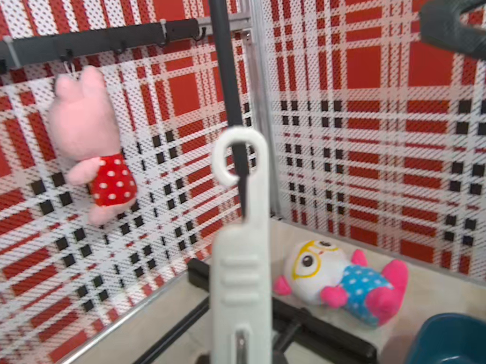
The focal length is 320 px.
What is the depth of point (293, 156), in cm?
80.5
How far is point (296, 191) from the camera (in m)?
0.84
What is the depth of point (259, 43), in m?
0.73
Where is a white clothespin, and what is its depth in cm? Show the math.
Position in the image: (241, 273)
Edges: (210, 301), (271, 301)
Apparent size = 271 − 210 = 61 px
Physical size ≈ 1.2 cm
Depth = focal length × physical size ÷ apparent size = 320 × 1.2 ÷ 61 = 6.3 cm
